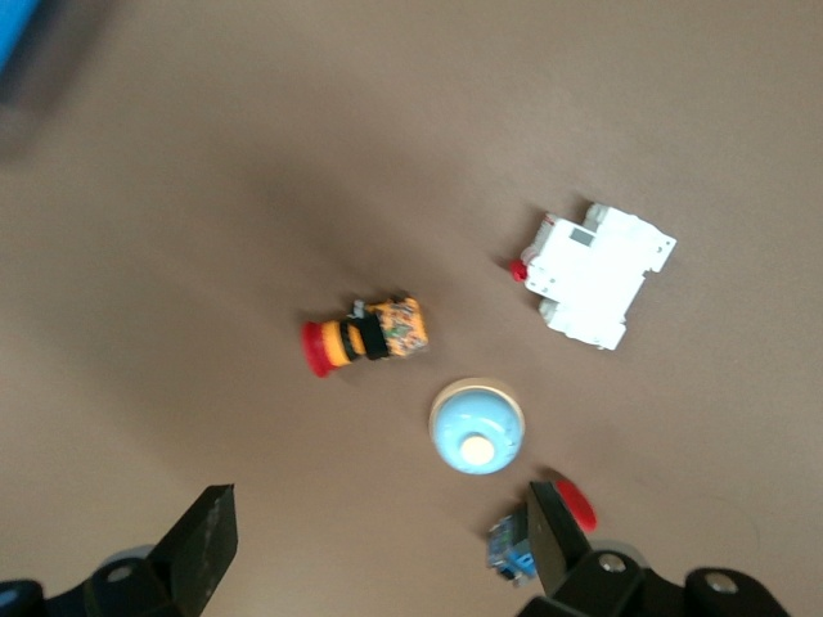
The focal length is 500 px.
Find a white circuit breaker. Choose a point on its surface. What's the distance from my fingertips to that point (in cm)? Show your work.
Where the fingertips would meet: pixel (381, 491), depth ≈ 16.4 cm
White circuit breaker: pixel (587, 269), depth ≈ 28.4 cm
Ahead = object depth - fingertip depth = 28.4 - 16.4 = 12.0 cm
Right of the fingertips ≈ 10.9 cm
Down from the fingertips ≈ -8.3 cm
Distance = √(ahead² + right² + down²) = √(12.0² + 10.9² + (-8.3)²) = 18.2 cm
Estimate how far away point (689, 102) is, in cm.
28.7
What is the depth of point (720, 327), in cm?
32.1
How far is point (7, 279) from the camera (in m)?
0.355
